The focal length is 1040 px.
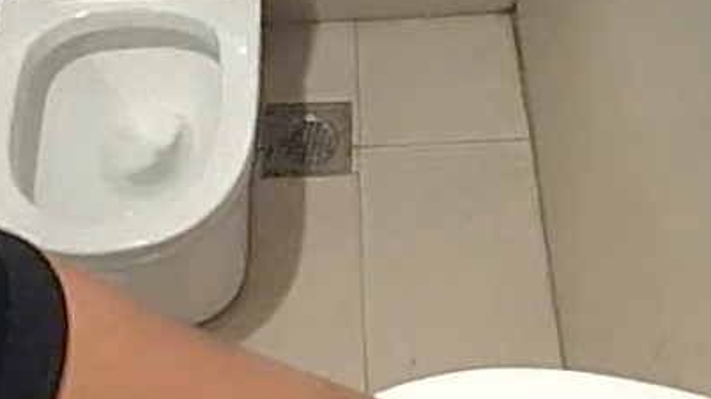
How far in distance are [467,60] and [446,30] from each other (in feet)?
0.252

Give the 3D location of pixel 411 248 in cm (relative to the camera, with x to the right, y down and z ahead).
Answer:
(9.6, 8.3, 181.6)

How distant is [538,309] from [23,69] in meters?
0.907

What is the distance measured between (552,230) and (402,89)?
396 mm

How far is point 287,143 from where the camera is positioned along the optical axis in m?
1.903

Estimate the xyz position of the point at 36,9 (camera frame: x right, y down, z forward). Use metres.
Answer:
(-0.464, -0.276, 1.481)

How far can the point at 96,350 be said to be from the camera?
284mm

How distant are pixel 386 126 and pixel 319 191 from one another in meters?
0.176

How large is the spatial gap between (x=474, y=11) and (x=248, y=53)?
61.0 centimetres

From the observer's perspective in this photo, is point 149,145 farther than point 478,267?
No

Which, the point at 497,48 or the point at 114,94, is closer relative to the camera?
the point at 114,94

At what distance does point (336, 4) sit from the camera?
1997mm

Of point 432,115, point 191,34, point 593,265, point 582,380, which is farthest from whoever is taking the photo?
point 432,115

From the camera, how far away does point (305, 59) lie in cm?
204.4

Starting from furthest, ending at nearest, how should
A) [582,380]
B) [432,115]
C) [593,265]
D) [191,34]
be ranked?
[432,115] → [593,265] → [191,34] → [582,380]

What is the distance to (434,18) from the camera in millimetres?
1985

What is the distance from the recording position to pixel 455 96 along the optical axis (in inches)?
74.73

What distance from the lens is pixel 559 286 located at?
1.743 meters

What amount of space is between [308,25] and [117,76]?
0.560m

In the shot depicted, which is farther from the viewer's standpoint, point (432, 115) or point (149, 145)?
point (432, 115)

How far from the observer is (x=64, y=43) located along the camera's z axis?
1.501m

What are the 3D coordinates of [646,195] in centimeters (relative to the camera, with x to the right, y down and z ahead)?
(46.4, -0.8, 168.6)

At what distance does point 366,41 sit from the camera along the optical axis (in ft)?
6.574
